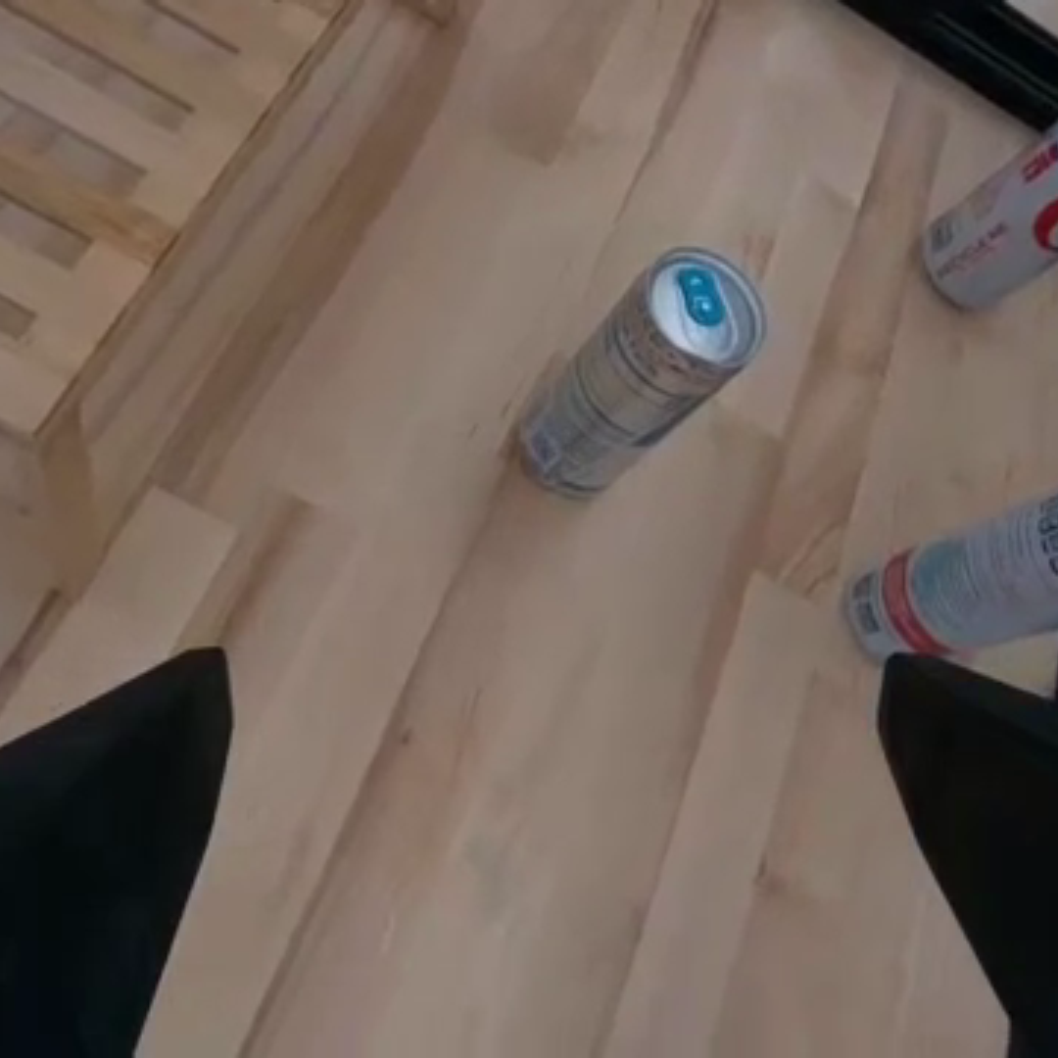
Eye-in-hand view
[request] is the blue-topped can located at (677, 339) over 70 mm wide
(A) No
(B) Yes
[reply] A
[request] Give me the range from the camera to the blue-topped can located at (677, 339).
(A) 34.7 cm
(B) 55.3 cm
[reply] A
